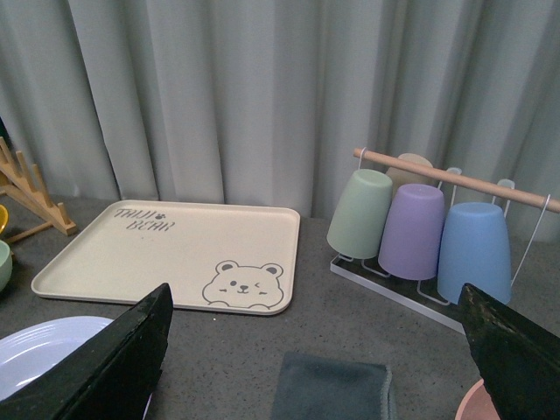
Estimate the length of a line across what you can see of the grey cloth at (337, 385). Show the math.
Physical span ≈ 11.9 cm
Edge pixels: (277, 385), (392, 385)
Apparent span = 392 - 277 = 115 px
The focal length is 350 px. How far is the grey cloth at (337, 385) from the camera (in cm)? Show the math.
Distance = focal length * physical span / apparent span = 350 * 11.9 / 115 = 36.2 cm
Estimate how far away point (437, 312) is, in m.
0.453
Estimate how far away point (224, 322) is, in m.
0.454
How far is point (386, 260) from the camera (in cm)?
45.1
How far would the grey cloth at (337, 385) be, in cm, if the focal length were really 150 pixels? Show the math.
Distance = focal length * physical span / apparent span = 150 * 11.9 / 115 = 15.5 cm
